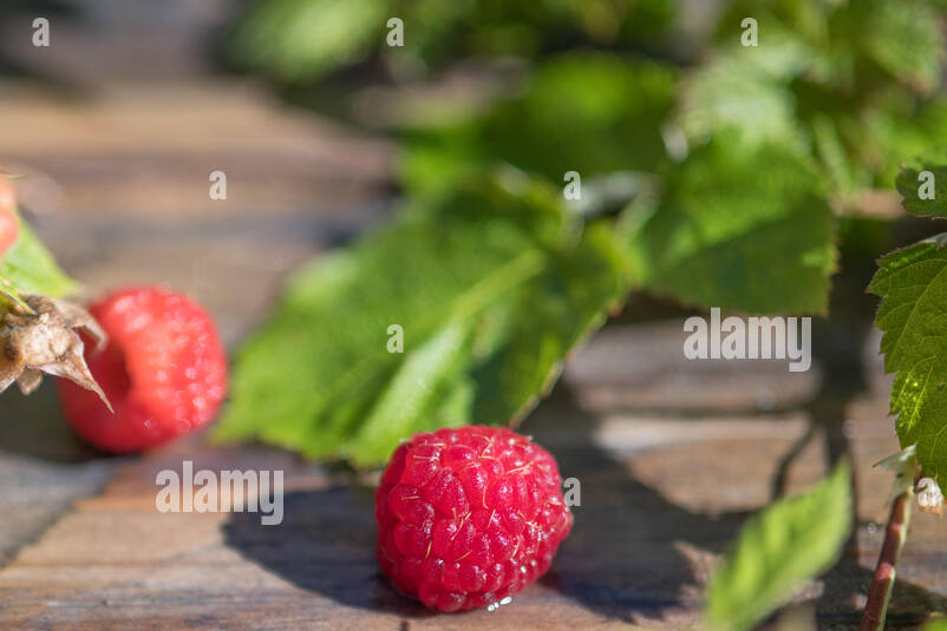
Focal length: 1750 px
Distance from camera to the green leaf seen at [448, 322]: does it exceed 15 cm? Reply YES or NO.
YES
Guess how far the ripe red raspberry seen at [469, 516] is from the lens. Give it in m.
0.184 m
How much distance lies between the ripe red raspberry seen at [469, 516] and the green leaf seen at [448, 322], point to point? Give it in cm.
5.4 cm
